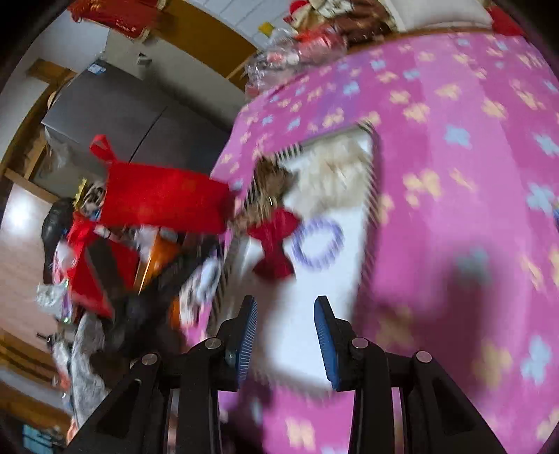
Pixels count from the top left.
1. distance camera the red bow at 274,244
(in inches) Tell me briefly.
From the lens, the red bow at 274,244 is about 11.9 inches away.
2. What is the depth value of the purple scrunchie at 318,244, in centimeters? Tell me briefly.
The camera is separated from the purple scrunchie at 318,244 by 26.3 centimeters.
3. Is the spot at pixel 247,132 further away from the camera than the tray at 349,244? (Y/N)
Y
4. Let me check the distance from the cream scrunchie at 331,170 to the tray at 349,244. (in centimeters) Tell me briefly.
The 3D distance between the cream scrunchie at 331,170 and the tray at 349,244 comes to 9.6 centimeters.
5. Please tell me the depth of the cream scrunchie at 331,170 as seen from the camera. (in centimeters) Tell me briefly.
The distance between the lens and the cream scrunchie at 331,170 is 25.3 centimeters.
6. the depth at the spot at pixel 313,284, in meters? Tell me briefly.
The spot at pixel 313,284 is at a depth of 0.246 meters.
